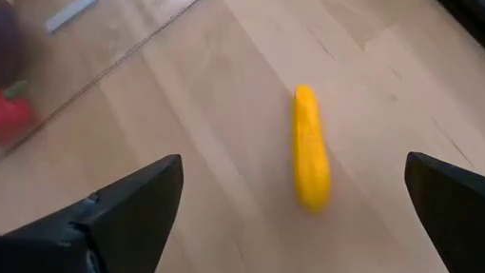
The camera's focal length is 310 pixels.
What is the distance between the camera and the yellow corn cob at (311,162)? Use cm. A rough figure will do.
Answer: 15 centimetres
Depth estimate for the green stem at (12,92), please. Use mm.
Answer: 185 millimetres
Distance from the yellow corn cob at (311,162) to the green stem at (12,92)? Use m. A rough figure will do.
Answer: 0.18 metres
